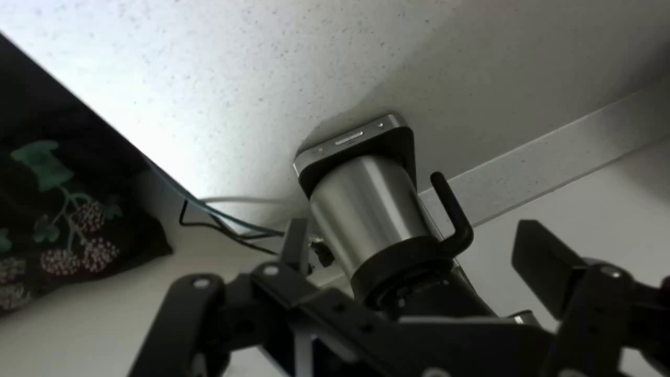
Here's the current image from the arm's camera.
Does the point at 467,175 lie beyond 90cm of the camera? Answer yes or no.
no
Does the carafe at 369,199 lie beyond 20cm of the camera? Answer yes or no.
yes
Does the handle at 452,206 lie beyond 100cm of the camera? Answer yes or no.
no
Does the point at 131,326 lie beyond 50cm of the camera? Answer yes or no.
yes
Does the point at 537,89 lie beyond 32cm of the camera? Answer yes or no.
yes
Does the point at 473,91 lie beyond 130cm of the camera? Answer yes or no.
no
